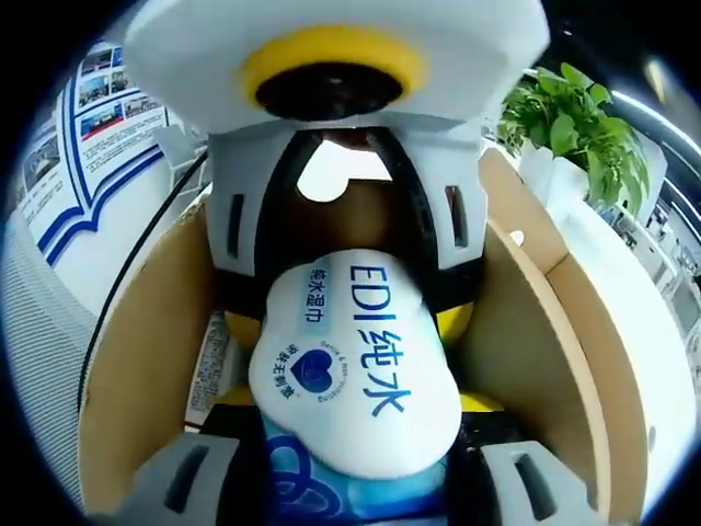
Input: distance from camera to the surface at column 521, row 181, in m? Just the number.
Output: 0.117
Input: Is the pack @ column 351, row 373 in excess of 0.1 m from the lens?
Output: No
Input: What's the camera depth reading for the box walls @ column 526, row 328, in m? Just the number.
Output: 0.065
